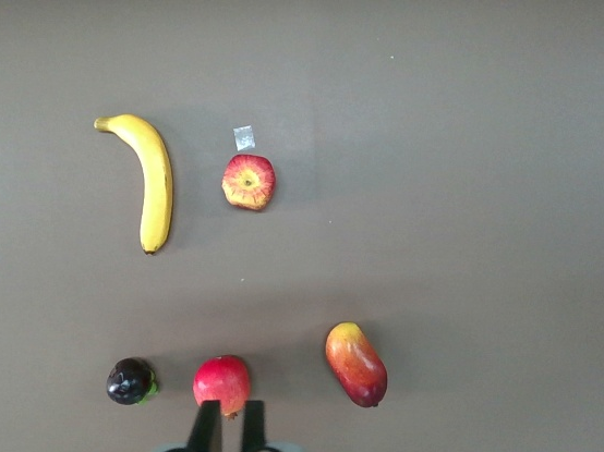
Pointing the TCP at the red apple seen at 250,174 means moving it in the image up.
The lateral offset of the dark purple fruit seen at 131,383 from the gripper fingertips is 16.1 centimeters to the left.
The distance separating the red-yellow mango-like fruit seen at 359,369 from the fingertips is 41.2 centimeters.
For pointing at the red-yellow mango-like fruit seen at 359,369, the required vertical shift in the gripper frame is down.
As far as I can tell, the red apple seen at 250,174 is 51.9 centimeters from the camera.
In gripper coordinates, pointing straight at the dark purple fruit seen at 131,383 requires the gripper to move down.
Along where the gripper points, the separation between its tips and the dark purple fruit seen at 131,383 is 38.8 centimeters.
